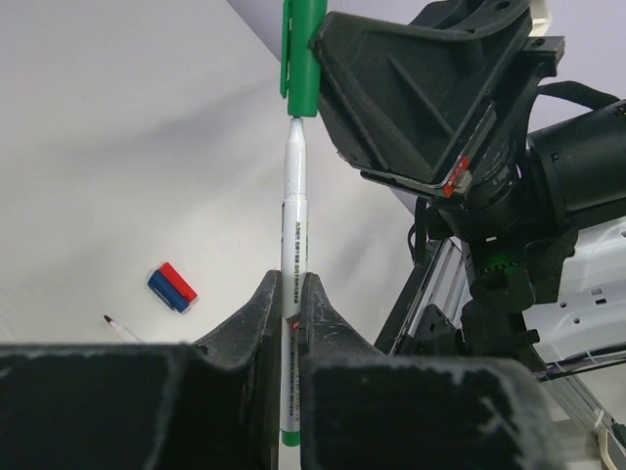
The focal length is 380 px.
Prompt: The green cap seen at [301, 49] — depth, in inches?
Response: Seen from the camera, the green cap seen at [301, 49] lies at a depth of 5.1 in.

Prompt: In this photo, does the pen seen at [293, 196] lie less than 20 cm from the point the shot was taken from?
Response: yes

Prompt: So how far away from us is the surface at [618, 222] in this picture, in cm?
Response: The surface at [618, 222] is at a depth of 26.0 cm.

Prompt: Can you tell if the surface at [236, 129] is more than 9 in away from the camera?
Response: yes

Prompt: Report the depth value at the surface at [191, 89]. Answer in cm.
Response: The estimated depth of the surface at [191, 89] from the camera is 47.9 cm.

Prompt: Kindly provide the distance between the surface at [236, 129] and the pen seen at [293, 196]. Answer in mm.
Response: The direct distance between the surface at [236, 129] and the pen seen at [293, 196] works out to 390 mm.

